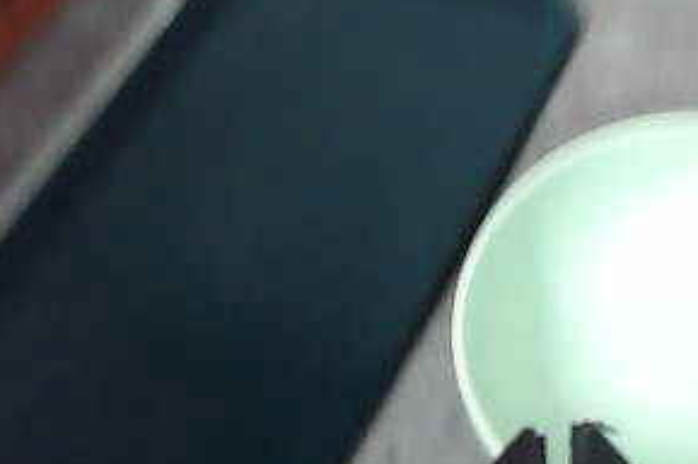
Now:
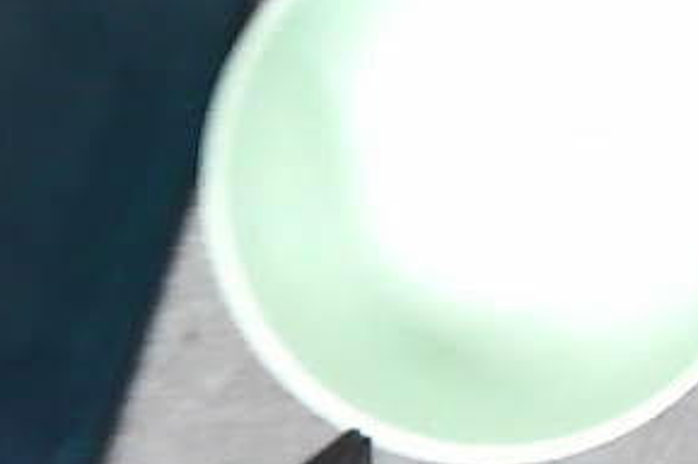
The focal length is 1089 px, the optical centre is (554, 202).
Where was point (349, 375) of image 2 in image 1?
out of view
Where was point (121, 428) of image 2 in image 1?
out of view
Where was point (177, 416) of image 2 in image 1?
out of view
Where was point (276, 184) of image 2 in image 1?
[498, 325]
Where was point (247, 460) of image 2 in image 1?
out of view
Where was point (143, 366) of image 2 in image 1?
out of view
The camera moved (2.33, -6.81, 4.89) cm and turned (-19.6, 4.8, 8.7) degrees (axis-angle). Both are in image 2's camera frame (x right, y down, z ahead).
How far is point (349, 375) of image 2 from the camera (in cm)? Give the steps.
In image 1: out of view, so can't triangulate
Depth ≈ 25.8 cm
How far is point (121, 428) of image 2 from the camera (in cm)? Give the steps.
In image 1: out of view, so can't triangulate
Depth ≈ 30.2 cm
